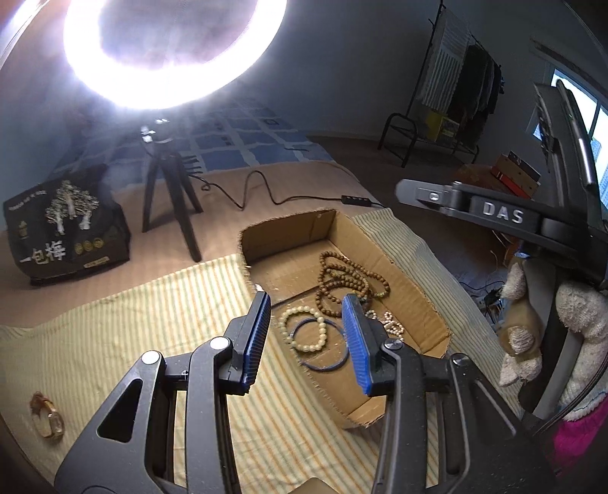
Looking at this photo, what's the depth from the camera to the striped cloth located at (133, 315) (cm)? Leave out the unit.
22.9

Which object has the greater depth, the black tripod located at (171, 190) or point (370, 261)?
point (370, 261)

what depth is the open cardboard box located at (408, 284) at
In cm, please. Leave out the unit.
28.1

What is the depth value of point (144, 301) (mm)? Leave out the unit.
247

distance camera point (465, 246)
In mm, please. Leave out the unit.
1101

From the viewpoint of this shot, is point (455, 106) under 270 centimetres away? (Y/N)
Y

